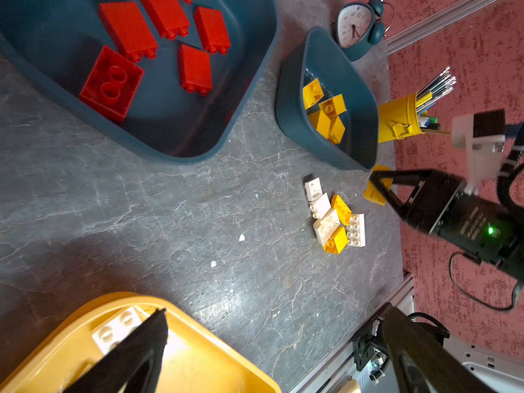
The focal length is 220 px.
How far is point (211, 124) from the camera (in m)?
0.241
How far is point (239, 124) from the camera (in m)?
0.302
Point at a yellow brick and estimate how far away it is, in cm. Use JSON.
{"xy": [338, 203], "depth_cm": 44.6}
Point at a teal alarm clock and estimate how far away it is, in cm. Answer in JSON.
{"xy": [360, 28], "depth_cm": 44.4}
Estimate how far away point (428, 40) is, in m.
0.680
